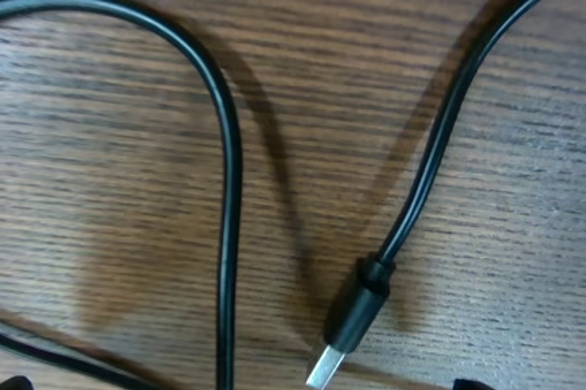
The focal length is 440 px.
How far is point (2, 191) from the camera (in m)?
0.092
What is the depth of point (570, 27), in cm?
7.6
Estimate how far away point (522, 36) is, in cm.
7.7
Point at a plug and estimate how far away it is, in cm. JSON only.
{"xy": [362, 297], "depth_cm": 9.0}
